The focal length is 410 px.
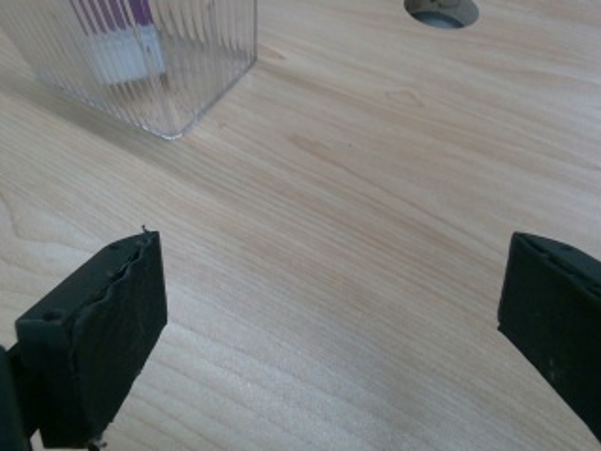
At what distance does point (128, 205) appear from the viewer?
178 mm

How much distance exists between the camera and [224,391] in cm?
13.9

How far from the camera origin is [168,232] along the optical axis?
172mm

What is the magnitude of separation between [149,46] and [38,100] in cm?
9.9

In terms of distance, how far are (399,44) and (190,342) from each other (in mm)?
210

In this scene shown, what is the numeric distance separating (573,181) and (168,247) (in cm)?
19.1

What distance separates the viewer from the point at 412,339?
0.498ft

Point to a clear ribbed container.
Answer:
(184, 64)

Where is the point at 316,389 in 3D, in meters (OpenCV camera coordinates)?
(0.005, 0.057, 0.141)

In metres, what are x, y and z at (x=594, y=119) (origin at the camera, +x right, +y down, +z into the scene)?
(0.159, -0.058, 0.221)

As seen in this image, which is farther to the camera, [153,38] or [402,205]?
[402,205]

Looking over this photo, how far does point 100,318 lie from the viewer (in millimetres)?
66

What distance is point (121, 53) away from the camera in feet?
0.53

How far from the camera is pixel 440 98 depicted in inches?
8.84

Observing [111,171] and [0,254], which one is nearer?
[0,254]

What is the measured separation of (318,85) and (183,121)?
0.08m

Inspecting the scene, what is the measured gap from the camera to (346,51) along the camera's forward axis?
0.24 metres

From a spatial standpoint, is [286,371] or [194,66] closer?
[286,371]
